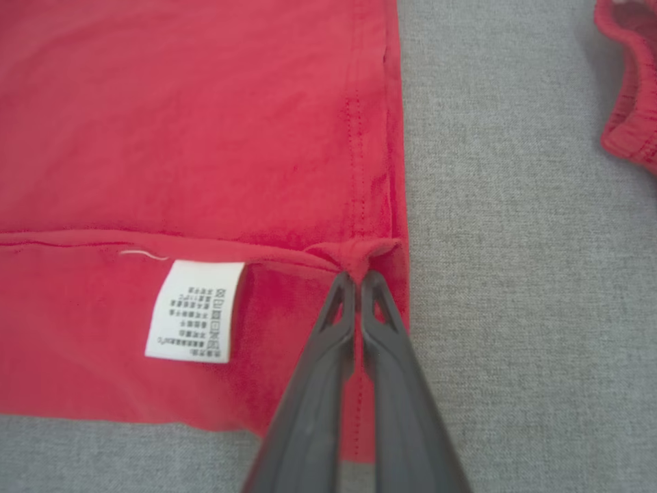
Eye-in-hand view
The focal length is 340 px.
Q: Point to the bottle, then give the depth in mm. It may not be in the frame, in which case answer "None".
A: None
